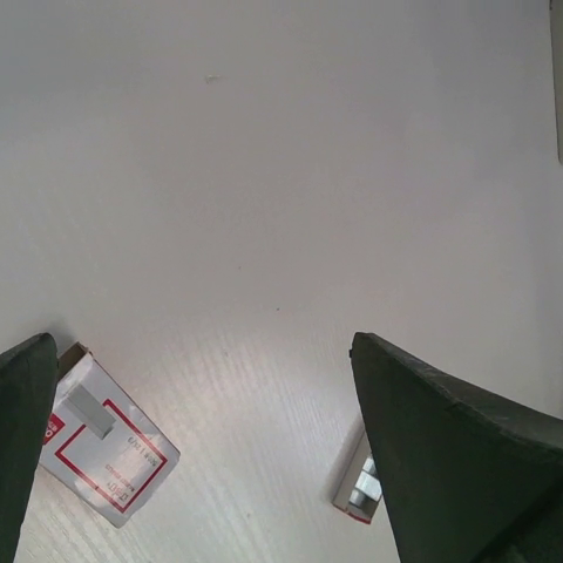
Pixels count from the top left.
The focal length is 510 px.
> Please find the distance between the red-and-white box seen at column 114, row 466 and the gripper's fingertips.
0.077 m.
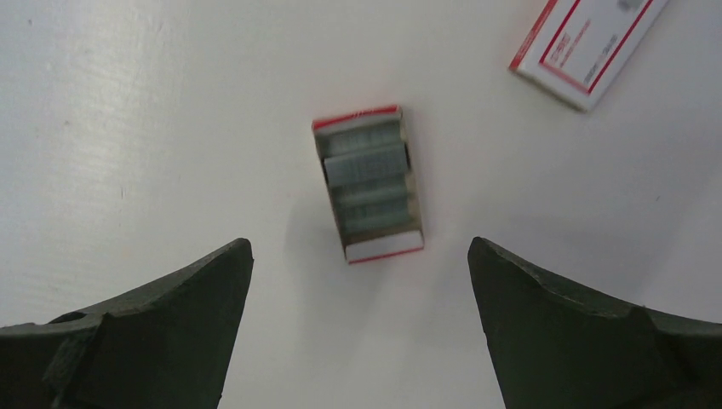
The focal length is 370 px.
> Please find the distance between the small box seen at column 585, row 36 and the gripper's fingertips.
0.130 m.
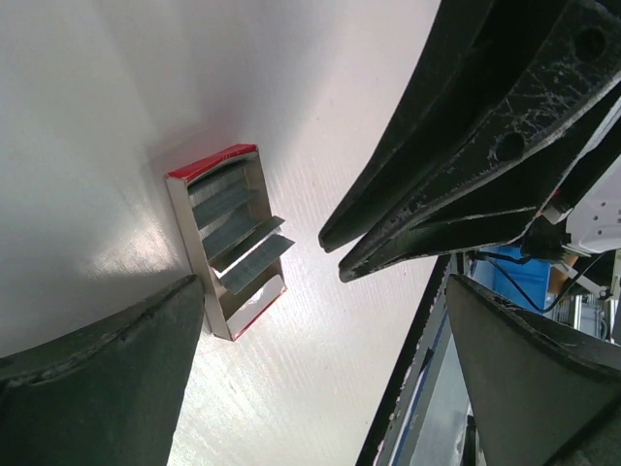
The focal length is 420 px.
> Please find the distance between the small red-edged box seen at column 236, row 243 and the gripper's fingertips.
0.038 m.
